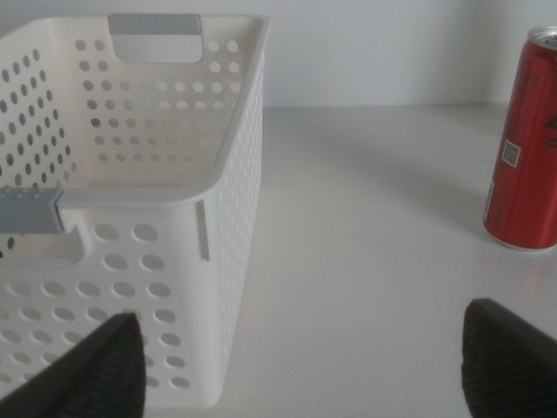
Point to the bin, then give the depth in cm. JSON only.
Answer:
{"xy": [95, 209], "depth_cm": 18.6}

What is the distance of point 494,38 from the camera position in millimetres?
567

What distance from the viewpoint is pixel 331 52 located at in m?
0.577

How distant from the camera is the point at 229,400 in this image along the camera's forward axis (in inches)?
10.91

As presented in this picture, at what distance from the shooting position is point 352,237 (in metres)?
0.401

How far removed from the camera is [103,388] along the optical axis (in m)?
0.096

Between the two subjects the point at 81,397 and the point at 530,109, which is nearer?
the point at 81,397

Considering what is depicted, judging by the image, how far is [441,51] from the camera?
576 millimetres

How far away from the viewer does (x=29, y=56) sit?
39.1 centimetres

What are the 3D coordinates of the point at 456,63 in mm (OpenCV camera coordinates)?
(198, -162, 583)

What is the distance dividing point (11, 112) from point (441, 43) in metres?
0.430

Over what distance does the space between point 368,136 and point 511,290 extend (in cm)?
25.2

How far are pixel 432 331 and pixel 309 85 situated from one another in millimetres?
360

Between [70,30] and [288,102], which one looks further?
[288,102]

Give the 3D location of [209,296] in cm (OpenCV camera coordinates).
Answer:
(-2.9, 3.7, 22.5)

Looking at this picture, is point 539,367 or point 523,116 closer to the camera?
point 539,367

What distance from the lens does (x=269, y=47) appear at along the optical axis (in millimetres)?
573

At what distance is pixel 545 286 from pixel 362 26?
33.7 centimetres

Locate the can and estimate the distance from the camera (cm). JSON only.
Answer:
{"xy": [547, 139], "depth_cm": 32.5}
